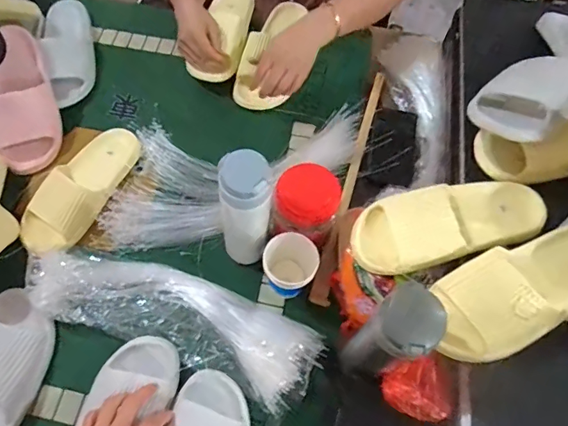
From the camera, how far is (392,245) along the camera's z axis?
0.60 m

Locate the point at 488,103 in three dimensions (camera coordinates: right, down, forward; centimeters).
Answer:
(27.4, -14.8, 63.2)

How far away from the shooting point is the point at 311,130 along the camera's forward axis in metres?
0.84

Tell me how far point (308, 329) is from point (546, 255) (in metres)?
0.31

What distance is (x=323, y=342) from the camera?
638 mm

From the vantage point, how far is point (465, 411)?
536 millimetres

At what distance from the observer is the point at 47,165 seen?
2.458 feet

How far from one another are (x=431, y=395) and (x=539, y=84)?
1.414 feet

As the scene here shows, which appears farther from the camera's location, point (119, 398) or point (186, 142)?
point (186, 142)

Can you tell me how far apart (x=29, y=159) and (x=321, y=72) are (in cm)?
55.0

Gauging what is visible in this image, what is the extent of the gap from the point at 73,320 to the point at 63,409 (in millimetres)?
117

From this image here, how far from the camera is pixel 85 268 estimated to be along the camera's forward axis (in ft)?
2.07

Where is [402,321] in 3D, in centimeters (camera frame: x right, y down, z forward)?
(11.7, 10.7, 46.2)

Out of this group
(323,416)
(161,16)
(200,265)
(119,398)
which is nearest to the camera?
(119,398)

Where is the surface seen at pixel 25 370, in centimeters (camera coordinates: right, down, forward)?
(-34.6, 21.1, 57.9)

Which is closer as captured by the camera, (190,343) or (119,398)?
(119,398)

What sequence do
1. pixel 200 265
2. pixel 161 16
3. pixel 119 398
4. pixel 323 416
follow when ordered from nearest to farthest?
pixel 119 398, pixel 323 416, pixel 200 265, pixel 161 16

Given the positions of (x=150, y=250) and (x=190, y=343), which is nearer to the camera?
(x=190, y=343)

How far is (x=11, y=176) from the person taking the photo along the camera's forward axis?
713 millimetres

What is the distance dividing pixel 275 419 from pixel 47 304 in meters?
0.35

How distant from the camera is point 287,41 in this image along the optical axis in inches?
29.02

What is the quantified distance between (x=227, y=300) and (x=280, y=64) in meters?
0.40

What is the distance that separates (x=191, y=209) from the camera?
2.406 feet
